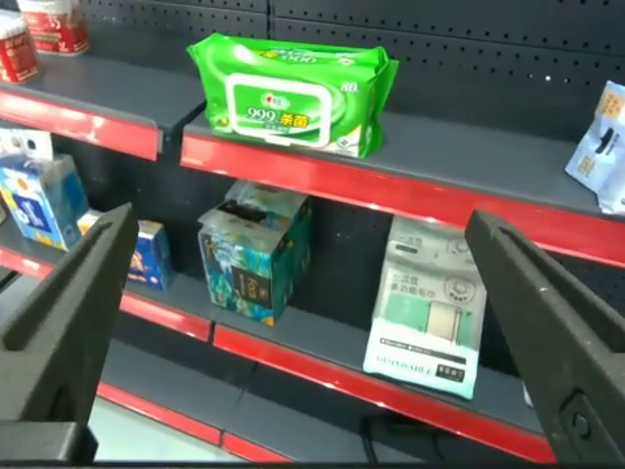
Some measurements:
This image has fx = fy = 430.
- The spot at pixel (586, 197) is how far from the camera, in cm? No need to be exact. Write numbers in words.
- Forty-four centimetres
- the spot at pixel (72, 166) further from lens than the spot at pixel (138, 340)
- No
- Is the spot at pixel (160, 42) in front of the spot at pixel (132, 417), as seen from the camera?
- Yes
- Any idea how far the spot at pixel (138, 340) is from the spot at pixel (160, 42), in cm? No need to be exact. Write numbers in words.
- Seventy-seven centimetres
